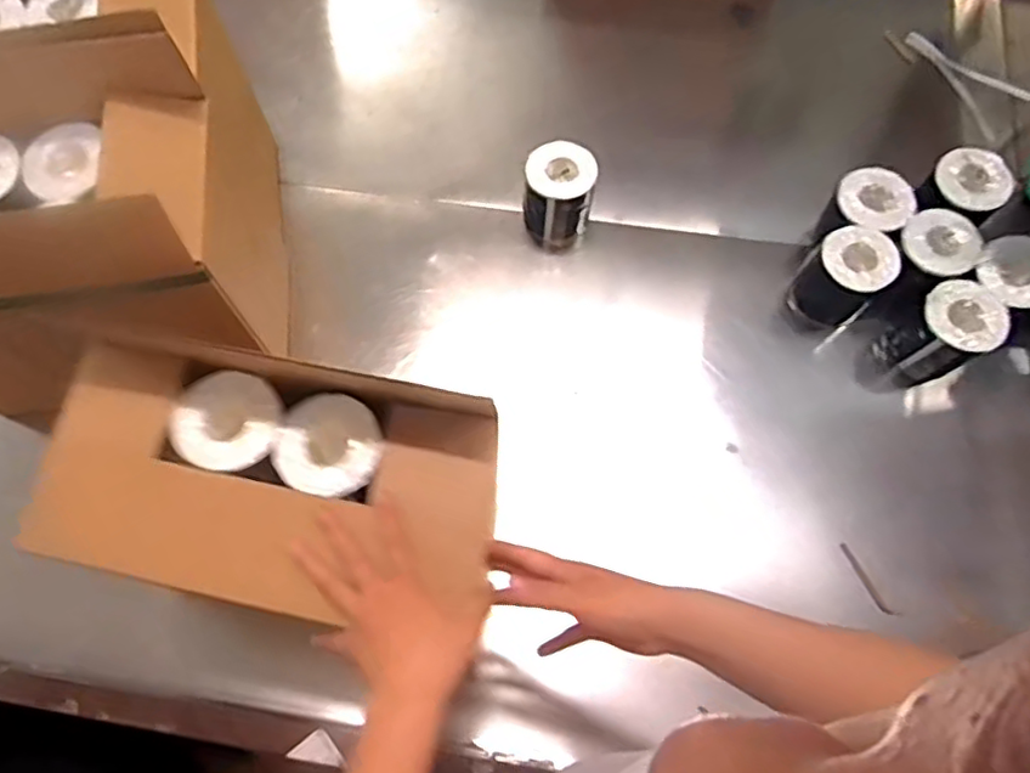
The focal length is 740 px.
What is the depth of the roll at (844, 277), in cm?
100.8
